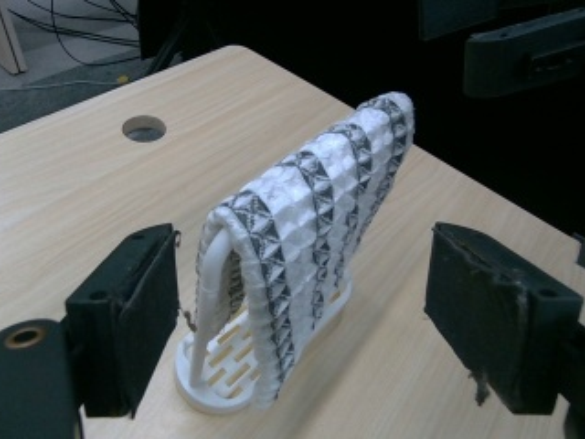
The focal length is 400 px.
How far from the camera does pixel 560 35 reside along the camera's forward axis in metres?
0.154

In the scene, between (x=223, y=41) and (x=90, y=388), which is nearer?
(x=90, y=388)

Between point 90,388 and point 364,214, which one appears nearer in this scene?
point 90,388

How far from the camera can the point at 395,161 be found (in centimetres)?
21.9

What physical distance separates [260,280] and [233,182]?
292 millimetres

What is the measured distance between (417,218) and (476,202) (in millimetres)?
92

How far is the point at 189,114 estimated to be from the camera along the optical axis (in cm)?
48.2

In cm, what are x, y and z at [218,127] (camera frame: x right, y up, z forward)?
(-9.0, 11.2, 47.7)

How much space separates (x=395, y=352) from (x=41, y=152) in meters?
0.393

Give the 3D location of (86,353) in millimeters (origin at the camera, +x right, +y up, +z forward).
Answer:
(-34, -22, 64)

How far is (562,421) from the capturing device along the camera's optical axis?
327 millimetres

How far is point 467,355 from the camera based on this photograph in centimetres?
8.3

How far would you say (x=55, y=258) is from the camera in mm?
322

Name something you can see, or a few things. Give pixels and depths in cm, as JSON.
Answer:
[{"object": "cloth", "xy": [315, 211], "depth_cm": 16.1}]

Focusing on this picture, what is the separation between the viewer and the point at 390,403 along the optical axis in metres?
0.306

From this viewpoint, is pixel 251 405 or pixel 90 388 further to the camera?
pixel 251 405

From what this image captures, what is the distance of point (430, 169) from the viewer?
1.664 feet

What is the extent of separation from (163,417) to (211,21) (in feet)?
4.533
